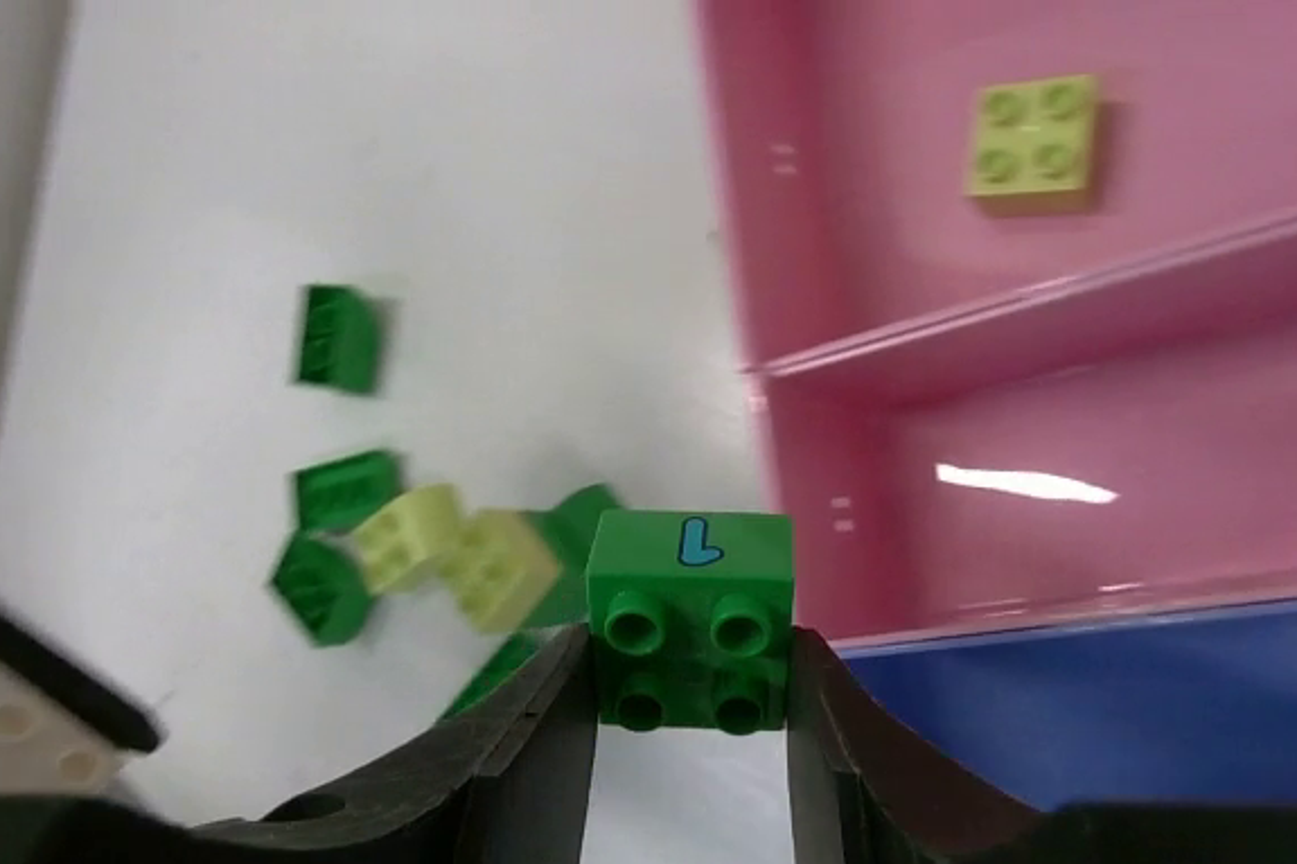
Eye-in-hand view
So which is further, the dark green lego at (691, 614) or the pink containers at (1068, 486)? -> The pink containers
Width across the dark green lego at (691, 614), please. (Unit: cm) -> 3.0 centimeters
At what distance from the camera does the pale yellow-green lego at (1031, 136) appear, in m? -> 0.244 meters
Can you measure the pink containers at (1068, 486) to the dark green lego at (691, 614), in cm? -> 16.7 centimeters
